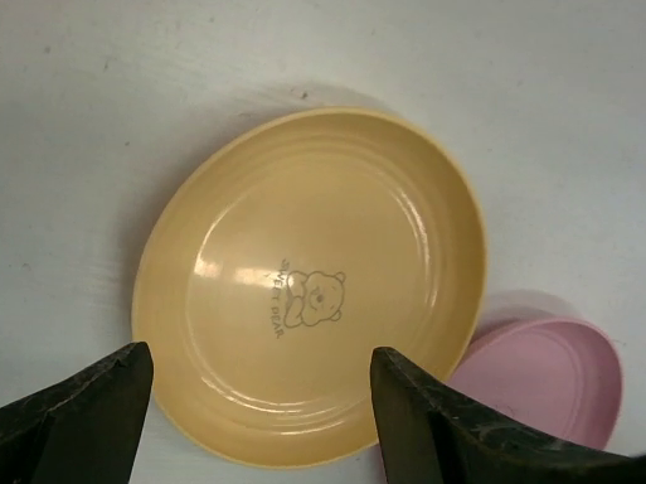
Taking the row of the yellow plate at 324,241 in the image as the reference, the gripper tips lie below it.
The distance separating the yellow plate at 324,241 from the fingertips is 133 millimetres.
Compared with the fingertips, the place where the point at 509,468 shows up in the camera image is lower.
